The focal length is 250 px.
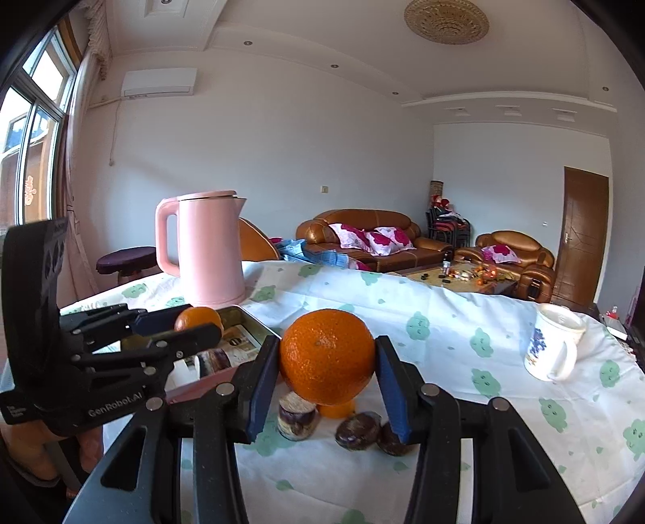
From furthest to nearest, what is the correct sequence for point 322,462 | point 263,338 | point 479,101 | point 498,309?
point 479,101
point 498,309
point 263,338
point 322,462

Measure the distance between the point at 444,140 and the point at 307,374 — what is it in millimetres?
5128

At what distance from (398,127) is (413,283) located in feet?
13.223

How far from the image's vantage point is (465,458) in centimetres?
16.2

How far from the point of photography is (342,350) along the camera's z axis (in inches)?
4.01

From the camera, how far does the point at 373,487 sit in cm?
14.7

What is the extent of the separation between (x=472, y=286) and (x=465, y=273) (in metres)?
0.255

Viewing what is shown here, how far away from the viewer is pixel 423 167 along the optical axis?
396.5 centimetres

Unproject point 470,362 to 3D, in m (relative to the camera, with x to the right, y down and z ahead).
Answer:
(0.220, 0.128, 0.314)

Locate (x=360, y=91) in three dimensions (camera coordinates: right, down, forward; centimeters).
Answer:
(51.0, -273.8, 286.3)

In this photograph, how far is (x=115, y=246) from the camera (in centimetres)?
176.5

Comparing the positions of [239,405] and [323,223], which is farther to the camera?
[323,223]

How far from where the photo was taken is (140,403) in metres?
0.086

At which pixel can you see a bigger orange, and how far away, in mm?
(326, 356), 101 mm

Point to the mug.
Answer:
[552,342]

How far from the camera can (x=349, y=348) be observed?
10.3 centimetres

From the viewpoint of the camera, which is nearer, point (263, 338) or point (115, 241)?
point (263, 338)

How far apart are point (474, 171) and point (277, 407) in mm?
4672

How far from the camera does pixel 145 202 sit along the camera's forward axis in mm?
1859

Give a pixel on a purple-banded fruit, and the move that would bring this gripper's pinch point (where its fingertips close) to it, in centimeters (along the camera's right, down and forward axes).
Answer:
(296,416), offset (-2.7, 8.7, 6.5)
